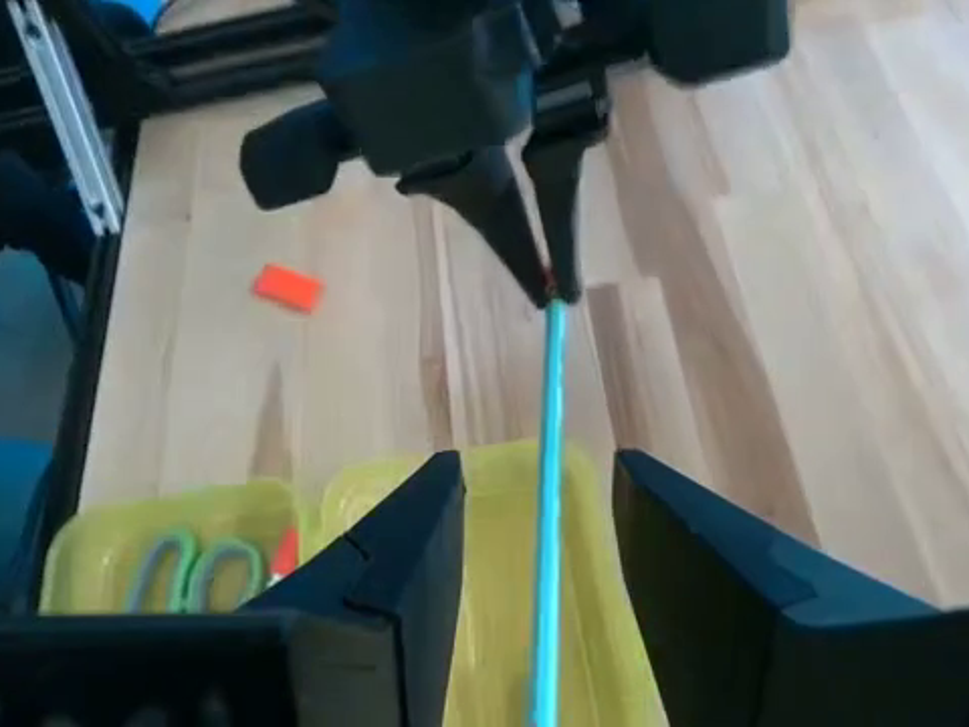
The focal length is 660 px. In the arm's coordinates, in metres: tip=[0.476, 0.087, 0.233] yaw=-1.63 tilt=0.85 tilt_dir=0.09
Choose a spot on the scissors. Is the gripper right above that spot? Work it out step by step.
Scissors: pixel (196, 562)
Going straight down, the gripper lands at: (593, 626)
Offset right in the image: about -0.212 m
Offset up in the image: about 0.035 m
Image right, in the arm's axes = (cos(yaw), sin(yaw)) = (cos(-1.63), sin(-1.63)) = (-0.059, -0.998)
Image up, in the arm's axes = (-sin(yaw), cos(yaw)) = (0.998, -0.059)
Move = offset right * image right + offset up * image up = -0.212 * (-0.059, -0.998) + 0.035 * (0.998, -0.059) = (0.047, 0.210) m
Target = tip + move = (0.476, 0.087) + (0.047, 0.210) = (0.523, 0.297) m
Distance to move = sqrt(0.047^2 + 0.210^2) = 0.215 m
Lined up (within 0.02 m)? 0.215 >= 0.02, so no
